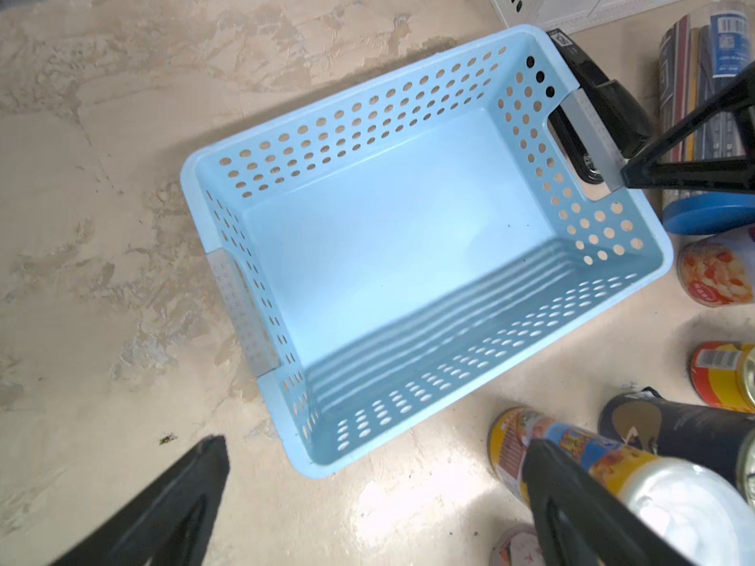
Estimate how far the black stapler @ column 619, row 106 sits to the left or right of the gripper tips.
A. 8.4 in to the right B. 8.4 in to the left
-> A
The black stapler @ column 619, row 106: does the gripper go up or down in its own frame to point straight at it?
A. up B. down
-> A
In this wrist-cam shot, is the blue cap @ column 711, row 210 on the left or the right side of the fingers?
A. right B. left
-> A
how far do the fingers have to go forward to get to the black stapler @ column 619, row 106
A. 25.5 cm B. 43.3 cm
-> A
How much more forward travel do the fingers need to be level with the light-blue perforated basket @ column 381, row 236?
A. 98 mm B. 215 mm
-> B
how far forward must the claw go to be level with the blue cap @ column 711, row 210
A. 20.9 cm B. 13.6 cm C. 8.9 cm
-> A
